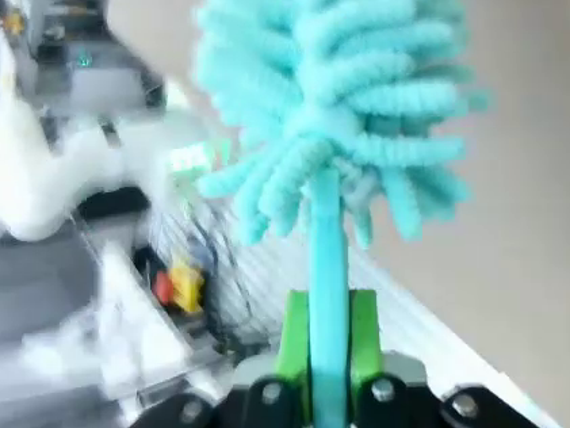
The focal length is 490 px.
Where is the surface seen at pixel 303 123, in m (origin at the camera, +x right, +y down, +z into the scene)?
(0.005, -0.023, 0.123)

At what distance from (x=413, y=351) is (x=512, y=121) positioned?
38.7cm

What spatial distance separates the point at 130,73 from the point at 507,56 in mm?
2415

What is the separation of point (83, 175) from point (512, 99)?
644mm

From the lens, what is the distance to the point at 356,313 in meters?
0.13

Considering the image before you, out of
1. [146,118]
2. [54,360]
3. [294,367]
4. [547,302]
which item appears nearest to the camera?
[294,367]

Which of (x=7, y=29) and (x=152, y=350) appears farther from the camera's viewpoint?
(x=7, y=29)

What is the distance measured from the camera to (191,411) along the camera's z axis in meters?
0.10

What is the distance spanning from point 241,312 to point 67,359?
17.23 inches

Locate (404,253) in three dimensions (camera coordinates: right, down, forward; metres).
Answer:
(0.113, 0.039, 0.458)

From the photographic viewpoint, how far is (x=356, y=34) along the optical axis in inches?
4.56

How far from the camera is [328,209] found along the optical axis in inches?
5.03

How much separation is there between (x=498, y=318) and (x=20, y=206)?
0.65 meters

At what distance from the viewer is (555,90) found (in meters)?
0.32

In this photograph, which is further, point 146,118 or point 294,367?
point 146,118

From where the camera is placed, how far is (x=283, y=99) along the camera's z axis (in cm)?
12.7

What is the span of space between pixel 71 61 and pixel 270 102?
7.915ft

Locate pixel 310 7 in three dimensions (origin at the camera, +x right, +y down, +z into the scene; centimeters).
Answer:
(0.6, -5.3, 11.7)

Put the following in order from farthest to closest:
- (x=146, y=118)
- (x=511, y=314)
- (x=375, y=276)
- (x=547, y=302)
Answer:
(x=146, y=118), (x=375, y=276), (x=511, y=314), (x=547, y=302)

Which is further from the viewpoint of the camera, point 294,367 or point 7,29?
point 7,29

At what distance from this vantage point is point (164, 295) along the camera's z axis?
0.96m

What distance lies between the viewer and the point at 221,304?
968 millimetres

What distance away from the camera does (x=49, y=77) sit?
2.19 m
